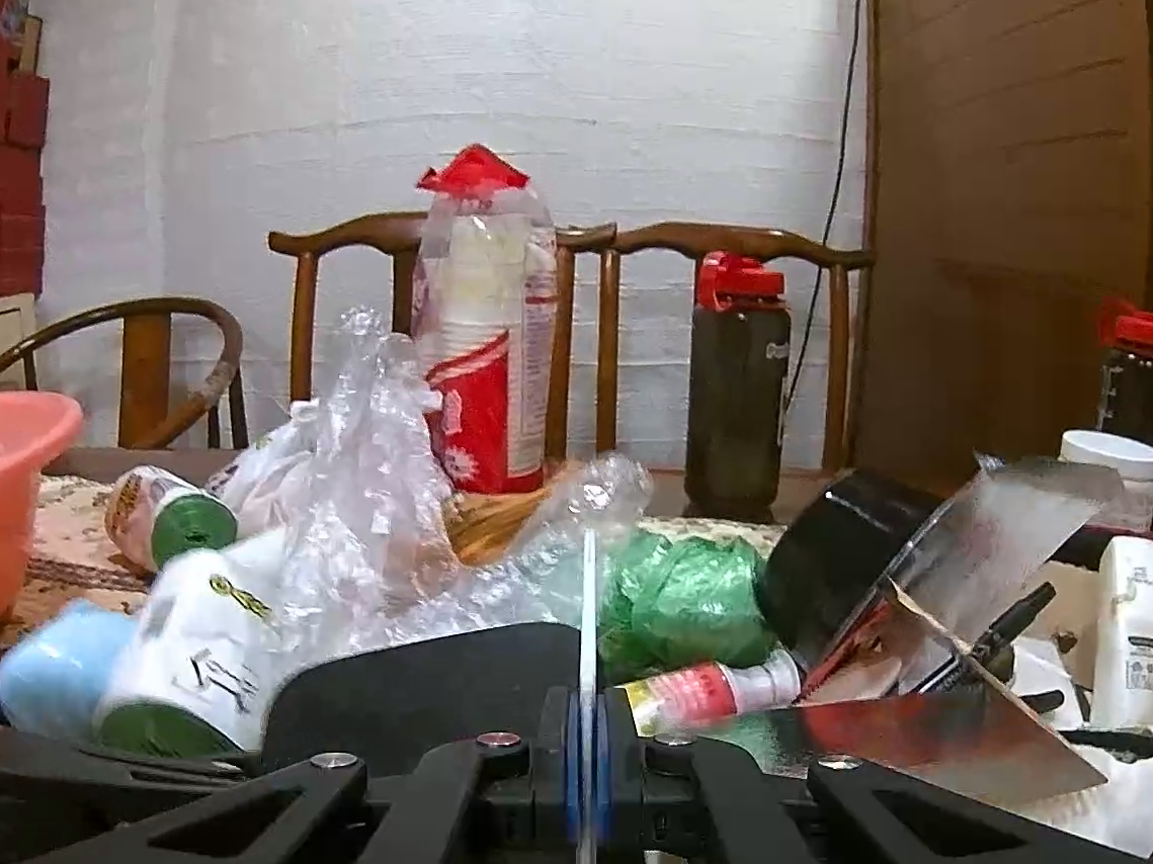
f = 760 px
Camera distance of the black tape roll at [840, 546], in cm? 24.5 cm
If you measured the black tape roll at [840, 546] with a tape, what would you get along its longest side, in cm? 6.8 cm
